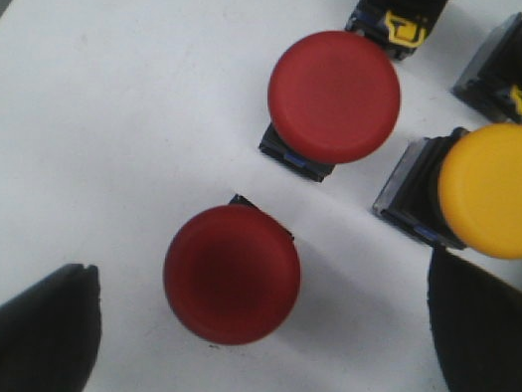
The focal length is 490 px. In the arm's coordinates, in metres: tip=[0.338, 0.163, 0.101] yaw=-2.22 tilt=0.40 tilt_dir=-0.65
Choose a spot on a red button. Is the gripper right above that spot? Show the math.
Red button: pixel (334, 84)
Where the gripper would land: (260, 305)
Gap right in the picture ~ 0.019 m
Gap up in the picture ~ 0.062 m
Picture right, in the arm's axes = (cos(yaw), sin(yaw)) = (cos(-2.22), sin(-2.22)) = (-0.605, -0.797)
Picture up, in the arm's axes = (-sin(yaw), cos(yaw)) = (0.797, -0.605)
Move = gap right * picture right + gap up * picture up = 0.019 * (-0.605, -0.797) + 0.062 * (0.797, -0.605) = (0.038, -0.053) m
Target = tip + move = (0.338, 0.163) + (0.038, -0.053) = (0.376, 0.110) m
Distance to move = sqrt(0.038**2 + (-0.053)**2) = 0.065 m
Lined up (within 0.02 m)? 0.065 >= 0.02, so no
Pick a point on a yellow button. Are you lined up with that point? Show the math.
Yellow button: pixel (506, 182)
Where the gripper would land: (260, 305)
Gap right in the picture ~ 0.068 m
Gap up in the picture ~ 0.036 m
Picture right, in the arm's axes = (cos(yaw), sin(yaw)) = (cos(-2.22), sin(-2.22)) = (-0.605, -0.797)
Picture up, in the arm's axes = (-sin(yaw), cos(yaw)) = (0.797, -0.605)
Move = gap right * picture right + gap up * picture up = 0.068 * (-0.605, -0.797) + 0.036 * (0.797, -0.605) = (-0.012, -0.076) m
Target = tip + move = (0.338, 0.163) + (-0.012, -0.076) = (0.326, 0.087) m
Distance to move = sqrt((-0.012)**2 + (-0.076)**2) = 0.077 m
Lined up (within 0.02 m)? 0.077 >= 0.02, so no
